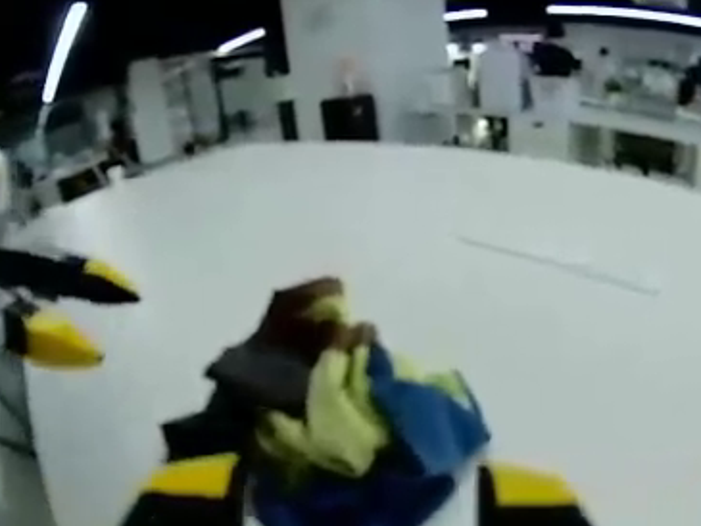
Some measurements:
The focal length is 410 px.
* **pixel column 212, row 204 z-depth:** 928mm
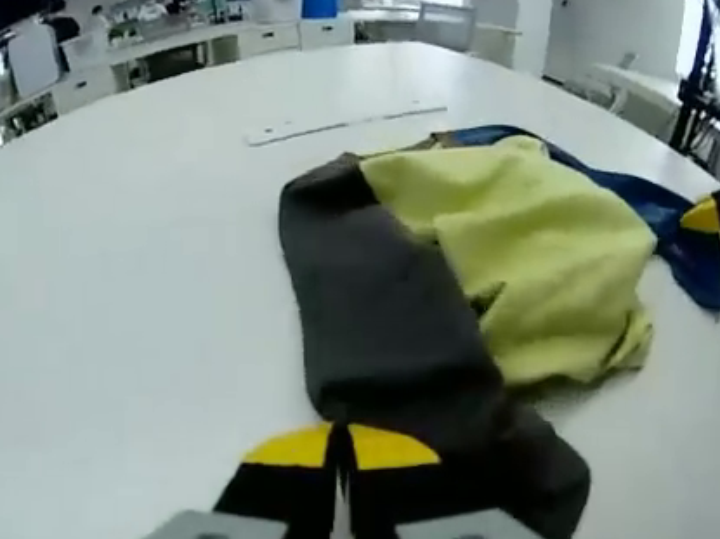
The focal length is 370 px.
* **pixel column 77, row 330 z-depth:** 195mm
